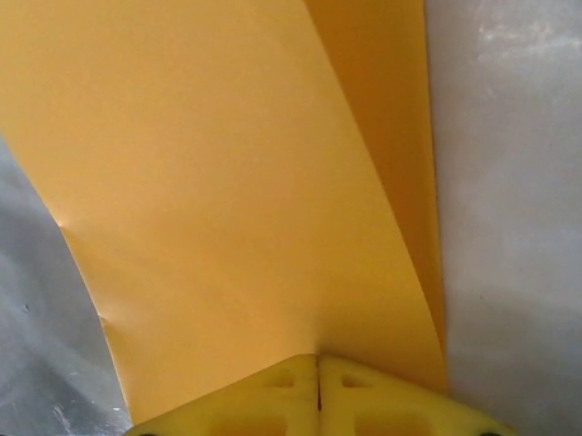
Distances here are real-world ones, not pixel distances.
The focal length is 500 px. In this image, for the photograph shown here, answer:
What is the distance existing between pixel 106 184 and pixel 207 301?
3.7 centimetres

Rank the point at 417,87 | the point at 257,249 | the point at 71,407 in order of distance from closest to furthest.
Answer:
1. the point at 417,87
2. the point at 257,249
3. the point at 71,407

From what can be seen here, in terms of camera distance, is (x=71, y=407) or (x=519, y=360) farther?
(x=71, y=407)

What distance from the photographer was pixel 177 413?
71 millimetres

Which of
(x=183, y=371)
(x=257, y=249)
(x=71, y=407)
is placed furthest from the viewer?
(x=71, y=407)

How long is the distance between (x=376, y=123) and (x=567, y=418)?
0.05 metres

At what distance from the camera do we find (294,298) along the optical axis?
90 mm

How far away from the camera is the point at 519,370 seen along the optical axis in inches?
2.75

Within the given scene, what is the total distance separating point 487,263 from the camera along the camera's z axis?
0.07m

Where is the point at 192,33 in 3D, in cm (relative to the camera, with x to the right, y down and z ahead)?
(-1.6, -3.1, 8.2)

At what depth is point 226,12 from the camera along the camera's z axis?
76mm

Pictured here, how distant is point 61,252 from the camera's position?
15.0 centimetres

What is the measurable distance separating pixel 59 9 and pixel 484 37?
0.09 metres

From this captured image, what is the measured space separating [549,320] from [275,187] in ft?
0.15

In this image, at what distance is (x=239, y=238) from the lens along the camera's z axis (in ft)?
0.31

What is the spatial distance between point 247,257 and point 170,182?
0.073 ft

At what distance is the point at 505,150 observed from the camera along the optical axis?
0.201 feet

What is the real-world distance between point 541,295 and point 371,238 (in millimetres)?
24

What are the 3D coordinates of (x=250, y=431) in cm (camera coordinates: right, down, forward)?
(-0.6, 3.1, 7.4)

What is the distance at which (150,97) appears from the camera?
0.312 ft

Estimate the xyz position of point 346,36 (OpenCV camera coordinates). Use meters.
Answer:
(0.007, -0.024, 0.066)

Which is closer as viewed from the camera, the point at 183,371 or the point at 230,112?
the point at 230,112

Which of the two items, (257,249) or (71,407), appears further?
(71,407)
